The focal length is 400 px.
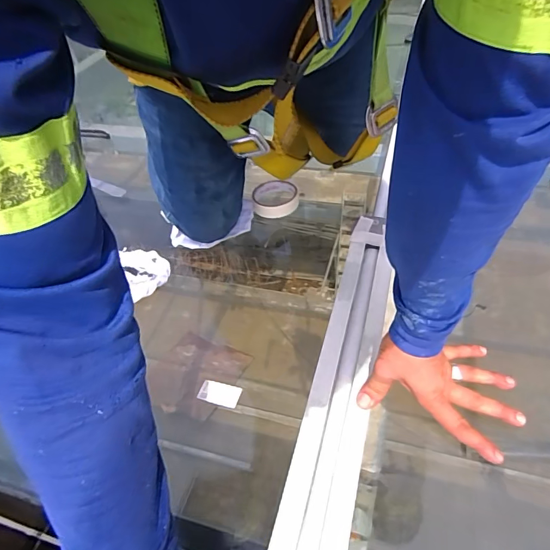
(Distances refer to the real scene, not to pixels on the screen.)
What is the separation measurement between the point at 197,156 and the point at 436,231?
373mm

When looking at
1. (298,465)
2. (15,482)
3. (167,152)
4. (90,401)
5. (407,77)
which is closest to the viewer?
(407,77)

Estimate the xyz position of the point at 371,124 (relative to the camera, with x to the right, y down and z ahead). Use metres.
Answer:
(0.131, -0.204, 0.520)

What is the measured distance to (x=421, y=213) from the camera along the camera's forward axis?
0.916 feet

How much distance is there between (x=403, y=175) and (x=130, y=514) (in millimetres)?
293

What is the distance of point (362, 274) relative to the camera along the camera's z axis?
61.0 centimetres

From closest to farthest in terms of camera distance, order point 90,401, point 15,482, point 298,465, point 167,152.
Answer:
point 90,401 < point 298,465 < point 15,482 < point 167,152

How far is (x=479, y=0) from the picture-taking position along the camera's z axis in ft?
0.565

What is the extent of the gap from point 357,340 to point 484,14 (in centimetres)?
41.1

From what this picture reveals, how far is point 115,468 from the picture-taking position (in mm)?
283

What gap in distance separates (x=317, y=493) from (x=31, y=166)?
37.9 centimetres

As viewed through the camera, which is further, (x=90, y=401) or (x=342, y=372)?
(x=342, y=372)

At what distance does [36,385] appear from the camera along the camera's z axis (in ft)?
0.844

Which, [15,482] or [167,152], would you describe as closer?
[15,482]

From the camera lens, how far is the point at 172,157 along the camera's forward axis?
22.06 inches

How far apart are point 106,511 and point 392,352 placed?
28.7 cm

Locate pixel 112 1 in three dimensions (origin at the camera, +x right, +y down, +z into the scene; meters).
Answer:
(-0.091, -0.156, 0.226)

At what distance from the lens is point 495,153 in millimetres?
220

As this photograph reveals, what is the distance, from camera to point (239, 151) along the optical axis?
21.97 inches

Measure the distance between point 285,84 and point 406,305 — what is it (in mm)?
233

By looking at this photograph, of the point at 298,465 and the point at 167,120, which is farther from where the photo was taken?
the point at 167,120

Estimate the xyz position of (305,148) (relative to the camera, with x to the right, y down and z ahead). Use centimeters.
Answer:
(5.7, -23.0, 70.7)

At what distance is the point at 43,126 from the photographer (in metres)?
0.204
